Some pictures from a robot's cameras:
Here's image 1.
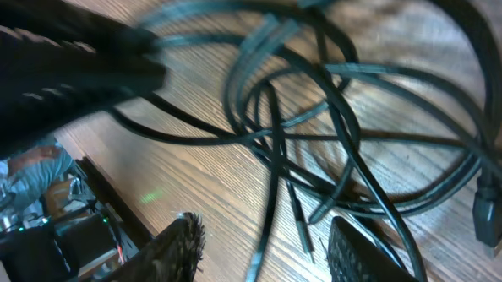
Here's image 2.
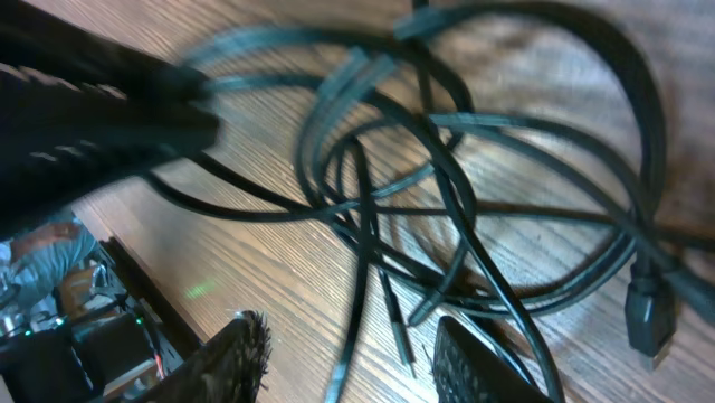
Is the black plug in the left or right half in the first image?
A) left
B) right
B
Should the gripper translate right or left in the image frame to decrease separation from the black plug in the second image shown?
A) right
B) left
A
